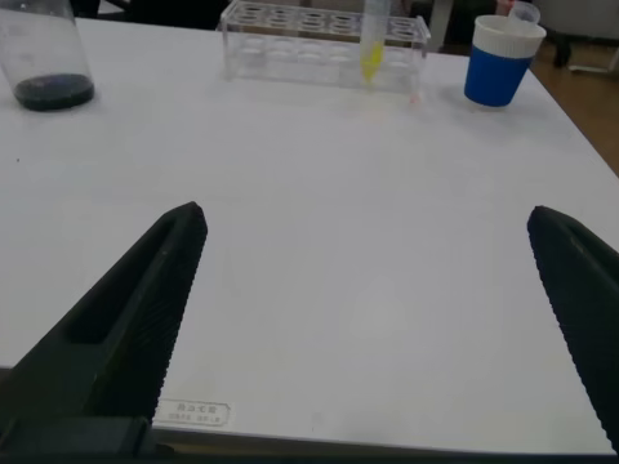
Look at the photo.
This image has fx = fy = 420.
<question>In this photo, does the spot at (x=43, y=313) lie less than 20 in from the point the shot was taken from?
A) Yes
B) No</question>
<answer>A</answer>
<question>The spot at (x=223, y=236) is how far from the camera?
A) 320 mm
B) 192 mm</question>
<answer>A</answer>
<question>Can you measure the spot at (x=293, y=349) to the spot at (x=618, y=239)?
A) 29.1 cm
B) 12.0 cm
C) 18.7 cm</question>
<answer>A</answer>
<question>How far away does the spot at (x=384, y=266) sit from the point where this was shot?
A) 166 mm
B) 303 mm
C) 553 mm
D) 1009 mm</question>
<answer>B</answer>
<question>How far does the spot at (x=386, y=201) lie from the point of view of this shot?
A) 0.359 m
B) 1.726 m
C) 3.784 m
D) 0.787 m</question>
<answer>A</answer>
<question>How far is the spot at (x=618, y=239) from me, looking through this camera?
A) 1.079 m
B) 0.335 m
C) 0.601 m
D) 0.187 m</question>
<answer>B</answer>
